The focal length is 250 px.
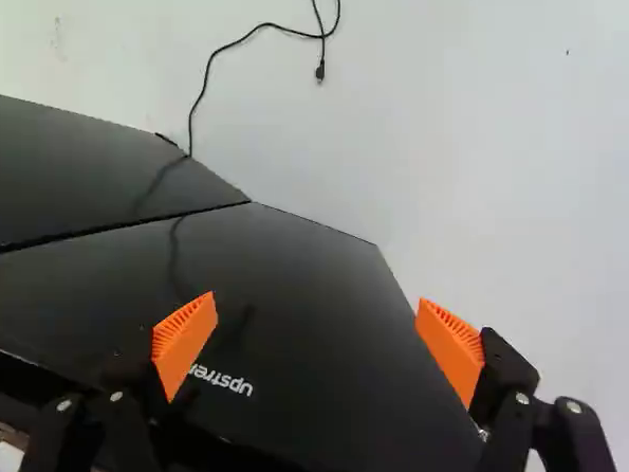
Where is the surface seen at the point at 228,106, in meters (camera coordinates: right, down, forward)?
(-0.284, -0.428, 0.862)

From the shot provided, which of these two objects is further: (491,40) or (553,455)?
(491,40)

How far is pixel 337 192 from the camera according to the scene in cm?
87.5

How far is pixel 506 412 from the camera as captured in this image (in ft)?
0.307

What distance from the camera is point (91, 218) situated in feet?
1.084

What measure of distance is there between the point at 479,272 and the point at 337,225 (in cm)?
52.4

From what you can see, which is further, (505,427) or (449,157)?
(449,157)

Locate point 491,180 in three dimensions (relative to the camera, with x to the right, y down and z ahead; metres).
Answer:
(0.577, -0.180, 0.820)

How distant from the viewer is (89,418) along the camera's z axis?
3.85 inches

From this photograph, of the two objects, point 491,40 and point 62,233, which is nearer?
point 62,233

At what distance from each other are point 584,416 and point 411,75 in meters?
0.920

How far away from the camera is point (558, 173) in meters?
0.795

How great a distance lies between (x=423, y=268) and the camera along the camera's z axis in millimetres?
888

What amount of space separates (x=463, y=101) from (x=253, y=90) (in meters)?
0.665

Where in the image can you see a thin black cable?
[223,48]

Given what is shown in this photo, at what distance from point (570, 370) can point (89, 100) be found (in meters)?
2.045

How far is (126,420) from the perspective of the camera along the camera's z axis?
90 mm

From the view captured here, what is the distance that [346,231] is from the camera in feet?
2.964
